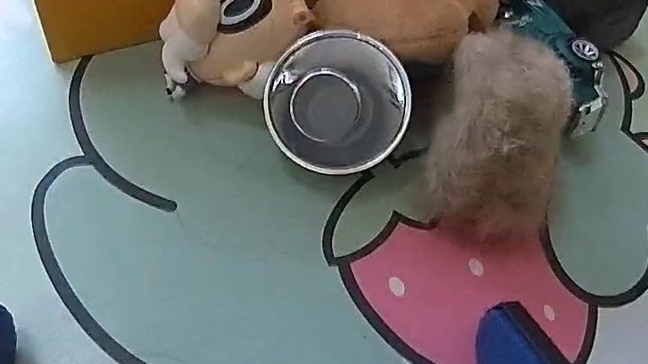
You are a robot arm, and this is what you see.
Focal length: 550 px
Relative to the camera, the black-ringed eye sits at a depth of 135 millimeters.
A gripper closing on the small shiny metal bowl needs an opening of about 37 millimeters.
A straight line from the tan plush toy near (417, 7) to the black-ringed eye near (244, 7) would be 44 millimeters long.
